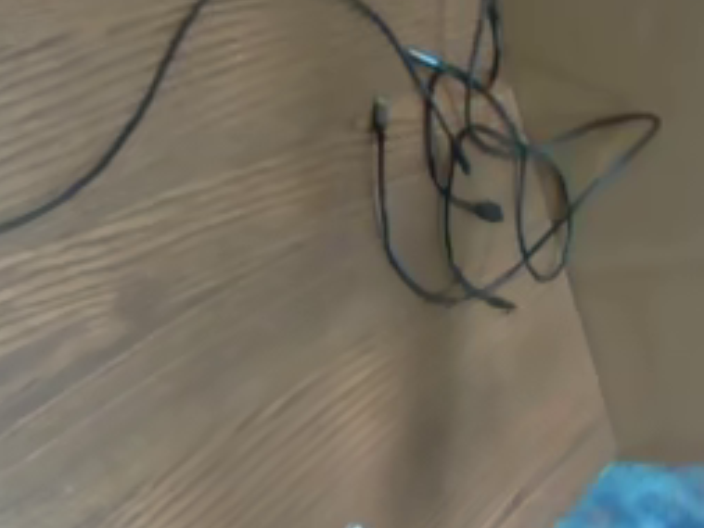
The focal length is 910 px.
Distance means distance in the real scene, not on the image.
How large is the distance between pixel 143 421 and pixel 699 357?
601 millimetres

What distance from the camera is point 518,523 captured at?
866 mm

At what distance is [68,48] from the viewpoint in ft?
1.818

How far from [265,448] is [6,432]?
0.205 m

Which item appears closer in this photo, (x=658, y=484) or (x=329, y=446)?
(x=329, y=446)

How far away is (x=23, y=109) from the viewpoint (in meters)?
0.524

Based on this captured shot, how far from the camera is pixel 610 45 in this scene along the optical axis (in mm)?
899

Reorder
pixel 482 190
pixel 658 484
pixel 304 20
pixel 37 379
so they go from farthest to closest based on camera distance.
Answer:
1. pixel 658 484
2. pixel 482 190
3. pixel 304 20
4. pixel 37 379

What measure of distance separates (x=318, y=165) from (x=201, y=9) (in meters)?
0.153

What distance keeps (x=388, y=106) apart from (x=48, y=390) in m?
0.411

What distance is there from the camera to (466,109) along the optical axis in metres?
0.889

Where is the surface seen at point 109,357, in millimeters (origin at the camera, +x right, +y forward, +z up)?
(-151, 547, -58)

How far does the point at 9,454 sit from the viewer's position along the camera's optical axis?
0.486 metres

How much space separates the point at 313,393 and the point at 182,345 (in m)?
0.128

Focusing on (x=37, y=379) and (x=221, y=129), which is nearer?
(x=37, y=379)

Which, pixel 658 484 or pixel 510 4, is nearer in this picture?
pixel 510 4

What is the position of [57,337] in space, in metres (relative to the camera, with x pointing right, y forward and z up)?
(-0.176, 0.520, -0.044)

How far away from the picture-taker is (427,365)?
0.792 metres

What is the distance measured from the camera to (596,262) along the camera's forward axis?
97.5 cm

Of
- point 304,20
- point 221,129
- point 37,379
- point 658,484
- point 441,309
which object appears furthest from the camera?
point 658,484

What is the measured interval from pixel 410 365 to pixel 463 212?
16.7cm

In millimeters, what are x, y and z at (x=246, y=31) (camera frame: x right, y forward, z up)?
(-81, 680, 174)

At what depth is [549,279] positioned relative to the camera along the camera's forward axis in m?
0.965
